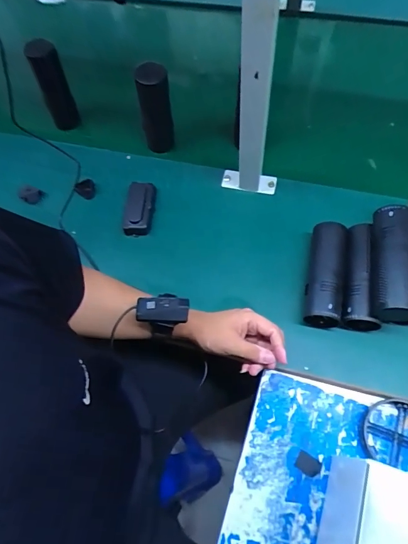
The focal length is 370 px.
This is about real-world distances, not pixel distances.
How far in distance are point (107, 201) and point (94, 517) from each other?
0.525 meters

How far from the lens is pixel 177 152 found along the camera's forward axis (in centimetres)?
77.4

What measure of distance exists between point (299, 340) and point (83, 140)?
0.602m

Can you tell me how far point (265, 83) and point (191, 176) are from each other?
26.0 cm

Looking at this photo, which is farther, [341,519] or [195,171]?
[195,171]

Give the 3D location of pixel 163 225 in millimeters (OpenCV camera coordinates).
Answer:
(-77, -89, 707)

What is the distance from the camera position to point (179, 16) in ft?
3.607

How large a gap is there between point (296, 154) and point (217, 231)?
28.3cm

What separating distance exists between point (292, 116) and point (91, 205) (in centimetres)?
44.7

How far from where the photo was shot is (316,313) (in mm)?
533

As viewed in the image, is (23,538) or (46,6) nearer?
(23,538)

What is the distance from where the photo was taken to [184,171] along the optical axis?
72.2 centimetres

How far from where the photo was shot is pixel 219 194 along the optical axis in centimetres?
70.2

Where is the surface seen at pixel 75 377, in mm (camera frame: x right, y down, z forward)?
(-124, 101, 354)

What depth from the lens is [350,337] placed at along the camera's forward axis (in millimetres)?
584

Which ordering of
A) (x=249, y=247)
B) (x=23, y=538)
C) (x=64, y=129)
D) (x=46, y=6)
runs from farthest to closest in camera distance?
(x=46, y=6)
(x=64, y=129)
(x=249, y=247)
(x=23, y=538)

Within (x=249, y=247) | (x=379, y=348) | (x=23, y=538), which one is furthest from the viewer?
(x=249, y=247)

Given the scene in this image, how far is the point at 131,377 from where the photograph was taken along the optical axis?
0.609m

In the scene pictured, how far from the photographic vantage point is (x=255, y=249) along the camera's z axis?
662 millimetres

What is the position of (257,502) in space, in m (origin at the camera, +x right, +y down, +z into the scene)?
(0.073, 0.314, 0.503)

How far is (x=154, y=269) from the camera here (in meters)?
0.674

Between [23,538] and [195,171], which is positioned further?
[195,171]

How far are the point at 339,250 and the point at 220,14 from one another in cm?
79.7
